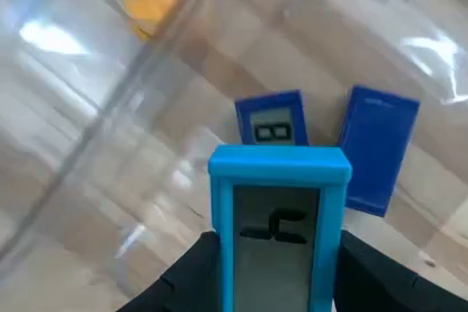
The blue clip @ x=381, y=114 and the blue timer @ x=278, y=184: which of them is farther from the lens? Use a full sentence. In terms of distance to the camera, between the blue clip @ x=381, y=114 and the blue timer @ x=278, y=184 the larger belongs to the blue clip.
What is the real-world size of the blue clip @ x=381, y=114 at its longest in millimetres? A rough figure will do. Use a full sentence. Measured end to end, the blue clip @ x=381, y=114 is approximately 60 millimeters.
Any idea how wide the blue clip @ x=381, y=114 is in millimetres? A rough figure will do. Use a full sentence. The span of the blue clip @ x=381, y=114 from edge to edge is 32 millimeters.
Tell me the distance from the viewpoint to the blue-framed little display @ x=270, y=114. [millimetres] A rough figure will do. Use a full sentence. The scene depth at the blue-framed little display @ x=270, y=114 is 187 millimeters.
